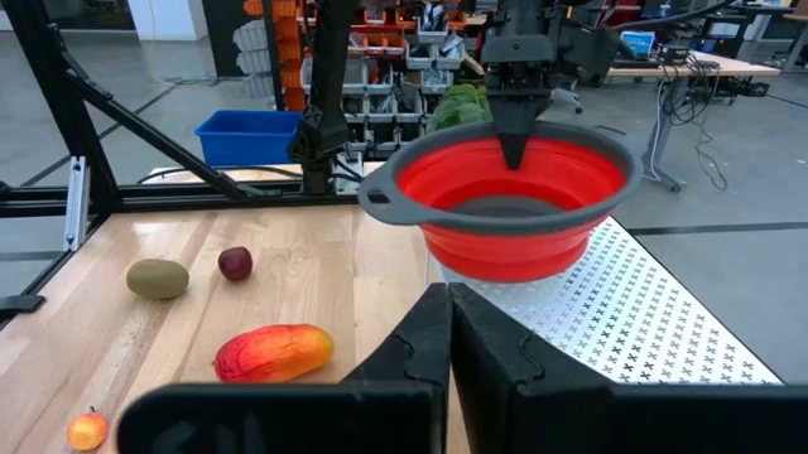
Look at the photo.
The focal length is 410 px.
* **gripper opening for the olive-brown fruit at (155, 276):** 5.0 centimetres
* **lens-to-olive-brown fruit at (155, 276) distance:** 51.2 centimetres
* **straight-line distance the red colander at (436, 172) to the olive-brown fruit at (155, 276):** 38.1 centimetres
